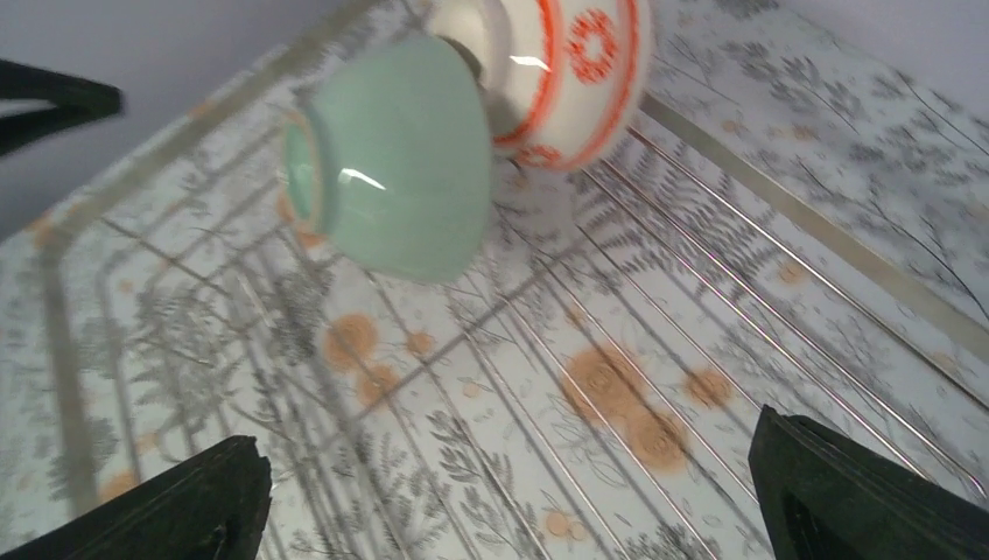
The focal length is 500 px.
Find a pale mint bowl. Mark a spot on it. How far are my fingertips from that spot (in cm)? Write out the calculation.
Where the fingertips would meet: pixel (506, 462), depth ≈ 9.5 cm
Pale mint bowl: pixel (386, 140), depth ≈ 19.9 cm
Forward = object depth - fingertip depth = 19.9 - 9.5 = 10.4 cm
Right of the fingertips ≈ -4.6 cm
Down from the fingertips ≈ -9.1 cm
Total distance = √(forward² + right² + down²) = √(10.4² + (-4.6)² + (-9.1)²) = 14.6 cm
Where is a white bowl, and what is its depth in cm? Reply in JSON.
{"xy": [558, 53], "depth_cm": 20.1}
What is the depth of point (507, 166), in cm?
36.5
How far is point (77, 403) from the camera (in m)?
0.396
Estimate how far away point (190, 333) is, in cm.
39.0
